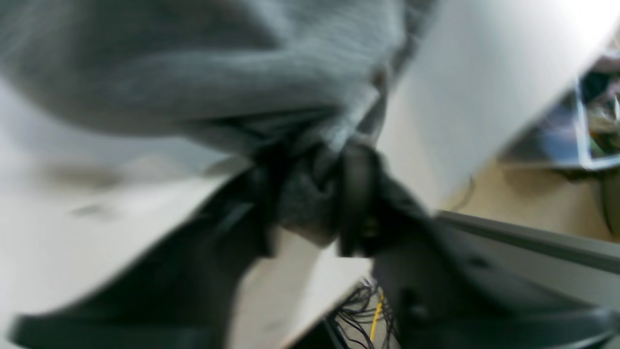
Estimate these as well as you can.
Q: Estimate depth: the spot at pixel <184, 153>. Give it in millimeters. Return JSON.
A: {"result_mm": 98}
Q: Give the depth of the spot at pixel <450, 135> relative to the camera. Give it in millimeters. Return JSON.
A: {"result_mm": 132}
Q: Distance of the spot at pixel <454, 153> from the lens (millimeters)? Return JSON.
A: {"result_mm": 133}
